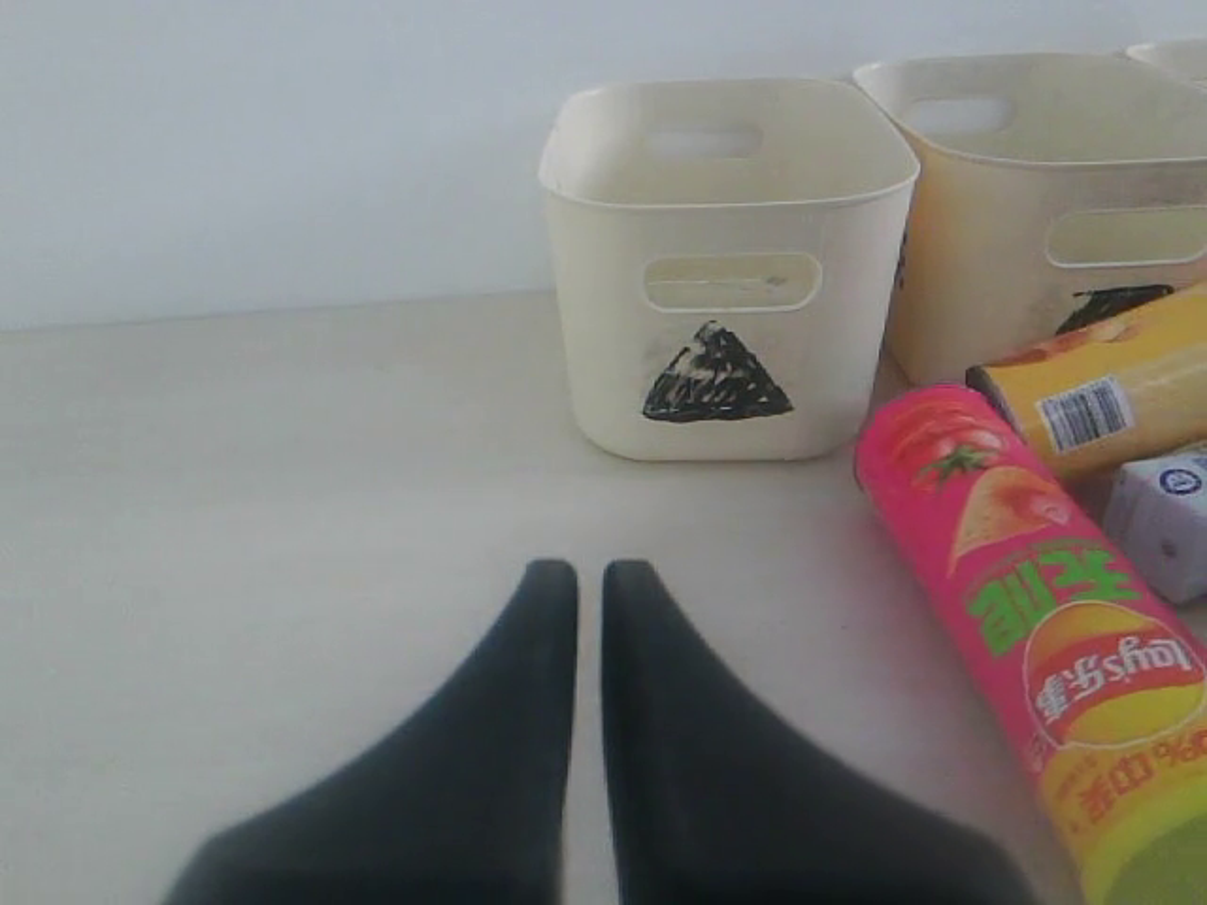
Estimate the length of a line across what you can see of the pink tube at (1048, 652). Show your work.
True size ≈ 6.0 cm
Edges: (981, 689), (1152, 596)
Size in pixels = sqrt((1152 - 981)^2 + (689 - 596)^2) = 195 px
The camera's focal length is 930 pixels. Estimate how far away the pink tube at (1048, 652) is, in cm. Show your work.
Distance = focal length * true size / size in pixels = 930 * 6.0 / 195 = 28.6 cm
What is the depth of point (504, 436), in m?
0.513
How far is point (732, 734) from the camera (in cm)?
7.2
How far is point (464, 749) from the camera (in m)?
0.071
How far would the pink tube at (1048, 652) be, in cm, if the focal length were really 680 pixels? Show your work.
Distance = focal length * true size / size in pixels = 680 * 6.0 / 195 = 20.9 cm
